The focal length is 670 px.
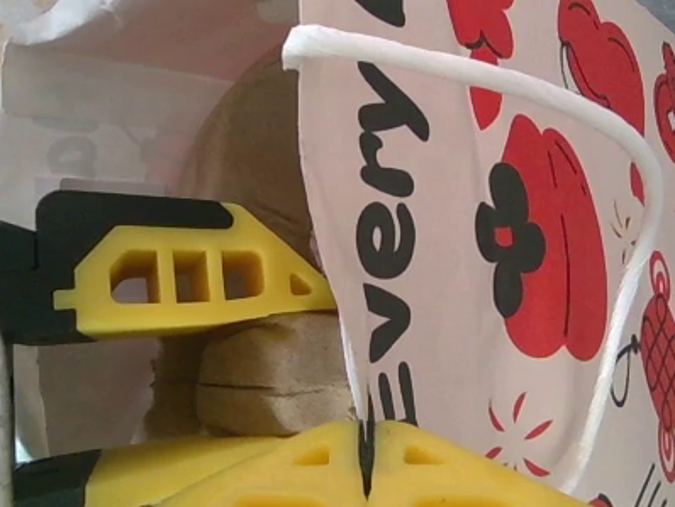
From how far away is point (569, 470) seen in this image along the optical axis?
139 mm

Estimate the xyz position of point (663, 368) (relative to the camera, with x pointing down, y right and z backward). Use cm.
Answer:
(3.2, 9.0, -18.1)

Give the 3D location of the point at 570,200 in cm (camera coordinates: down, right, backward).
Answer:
(-1.2, 5.4, -15.1)

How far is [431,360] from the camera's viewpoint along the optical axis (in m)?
0.11

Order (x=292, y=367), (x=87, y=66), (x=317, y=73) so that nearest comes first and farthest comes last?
1. (x=317, y=73)
2. (x=292, y=367)
3. (x=87, y=66)

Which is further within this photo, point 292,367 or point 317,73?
point 292,367

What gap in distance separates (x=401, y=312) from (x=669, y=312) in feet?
0.39

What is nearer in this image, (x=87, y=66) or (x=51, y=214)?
(x=51, y=214)

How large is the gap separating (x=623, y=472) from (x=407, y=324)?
0.272 ft

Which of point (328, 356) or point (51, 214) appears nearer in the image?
point (51, 214)

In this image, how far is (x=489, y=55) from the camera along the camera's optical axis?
13.6 cm

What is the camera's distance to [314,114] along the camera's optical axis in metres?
0.10

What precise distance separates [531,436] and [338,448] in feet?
0.21

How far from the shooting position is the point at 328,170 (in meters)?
0.10

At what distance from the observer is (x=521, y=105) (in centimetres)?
14.0

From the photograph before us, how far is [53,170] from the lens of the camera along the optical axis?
0.20 m

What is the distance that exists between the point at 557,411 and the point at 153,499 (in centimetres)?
8.1

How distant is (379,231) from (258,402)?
5.8cm

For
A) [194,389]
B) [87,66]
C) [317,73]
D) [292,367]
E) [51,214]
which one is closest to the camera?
[317,73]

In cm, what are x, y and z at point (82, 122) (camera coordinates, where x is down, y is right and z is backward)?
(-3.9, -7.6, -19.8)

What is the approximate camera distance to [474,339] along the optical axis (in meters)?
0.12

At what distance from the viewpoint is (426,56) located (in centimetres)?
11.6

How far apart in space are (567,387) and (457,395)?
0.132ft
